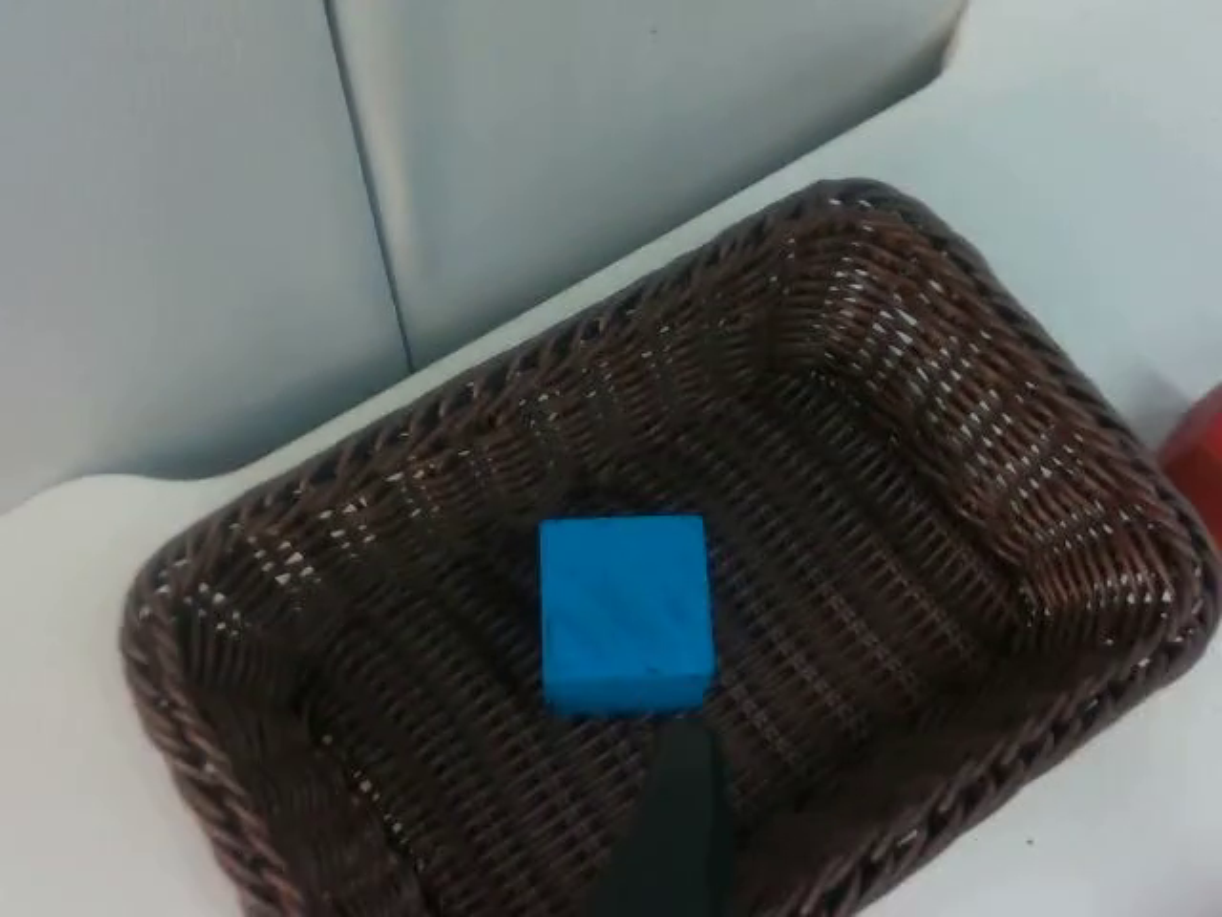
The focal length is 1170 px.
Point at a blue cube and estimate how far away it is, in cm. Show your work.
Pixel: (625, 581)
Opposite edges: (543, 617), (709, 613)
Apparent size = √((709 - 543)² + (617 - 613)²) = 166 px
True size ≈ 4.8 cm
Depth = focal length · true size / apparent size = 1170 · 4.8 / 166 = 33.8 cm
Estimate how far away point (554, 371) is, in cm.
36.7
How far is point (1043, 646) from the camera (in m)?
0.388
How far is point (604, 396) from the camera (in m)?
0.390
